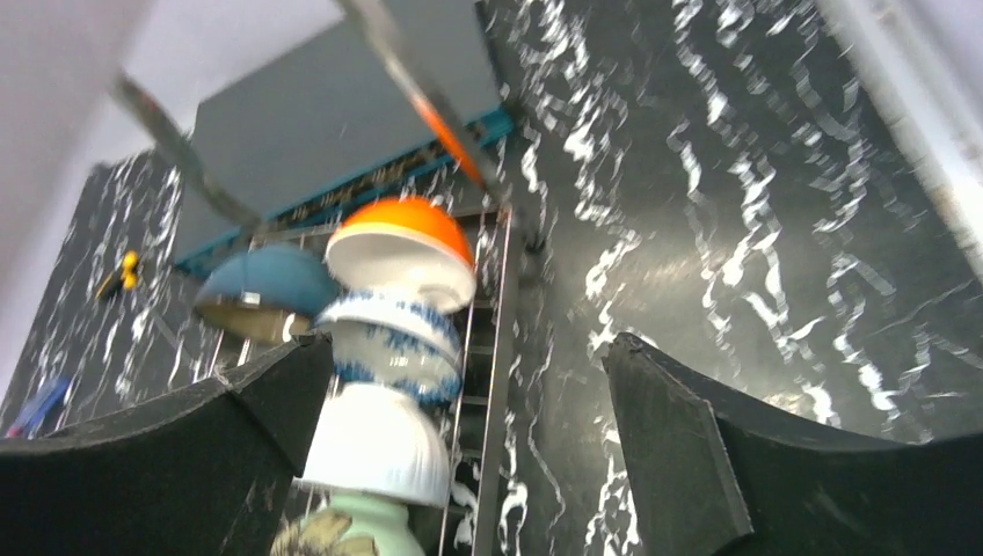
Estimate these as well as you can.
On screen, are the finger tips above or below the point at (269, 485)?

Above.

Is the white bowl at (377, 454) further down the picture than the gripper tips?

Yep.

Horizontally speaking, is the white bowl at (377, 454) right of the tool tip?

Nope.

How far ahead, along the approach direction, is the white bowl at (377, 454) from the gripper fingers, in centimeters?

Approximately 3.2 cm.

